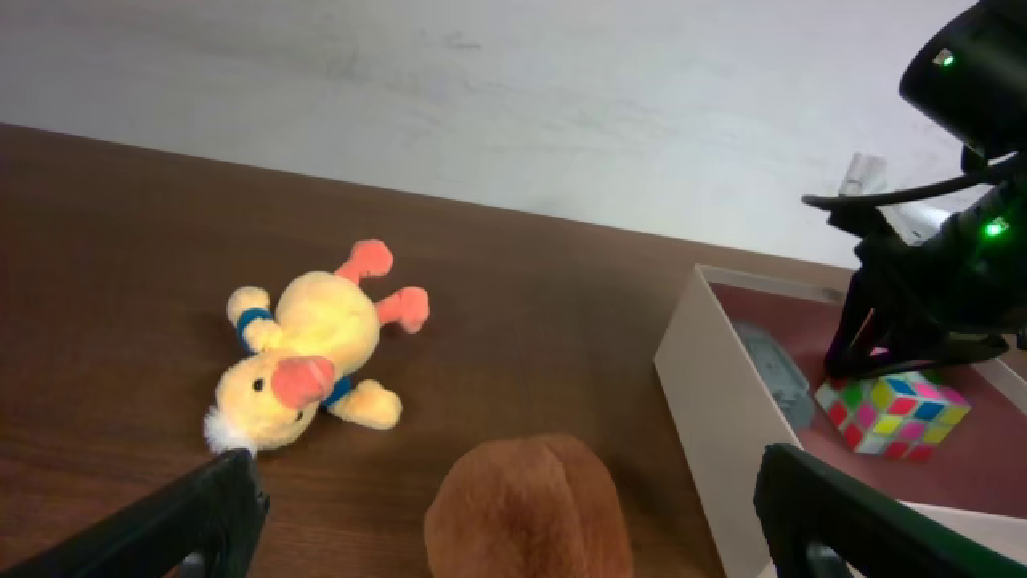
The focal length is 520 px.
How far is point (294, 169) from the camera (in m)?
0.596
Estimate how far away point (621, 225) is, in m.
0.644
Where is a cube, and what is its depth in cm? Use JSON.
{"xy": [893, 411], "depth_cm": 34.5}
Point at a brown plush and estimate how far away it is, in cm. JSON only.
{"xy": [522, 521], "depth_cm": 18.8}
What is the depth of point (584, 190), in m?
0.618
